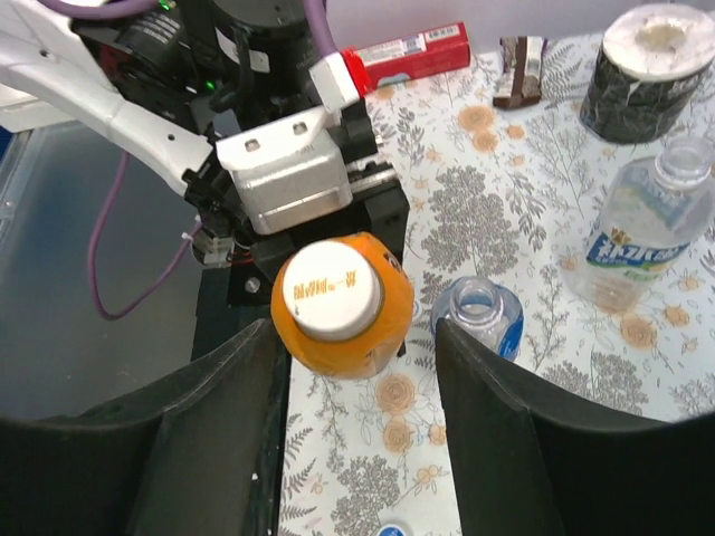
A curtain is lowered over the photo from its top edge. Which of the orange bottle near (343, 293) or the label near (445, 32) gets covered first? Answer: the label
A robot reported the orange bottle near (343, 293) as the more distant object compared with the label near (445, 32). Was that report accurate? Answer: no
